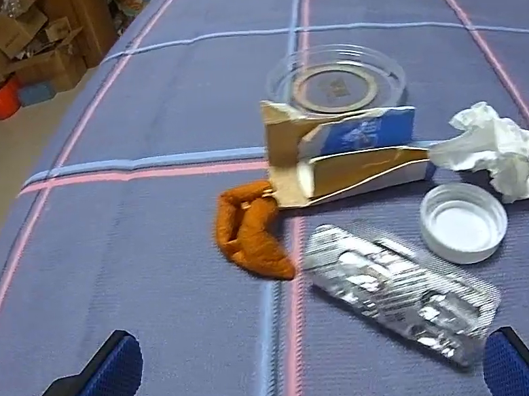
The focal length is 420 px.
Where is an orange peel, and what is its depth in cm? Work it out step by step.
Location: (248, 238)
Opposite edges: (236, 186), (262, 277)
Apparent size = sqrt((262 - 236)**2 + (277 - 186)**2) = 95 px
Actual size ~ 4.2 cm
Depth = focal length * actual size / apparent size = 420 * 4.2 / 95 = 18.6 cm
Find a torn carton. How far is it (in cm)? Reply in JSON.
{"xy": [339, 158], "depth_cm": 18.6}
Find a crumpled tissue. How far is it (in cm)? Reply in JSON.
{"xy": [523, 163], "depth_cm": 17.3}
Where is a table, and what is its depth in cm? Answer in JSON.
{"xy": [177, 300], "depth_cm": 17.2}
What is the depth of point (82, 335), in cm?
16.2
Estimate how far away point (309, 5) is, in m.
0.364
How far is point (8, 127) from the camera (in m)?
1.703
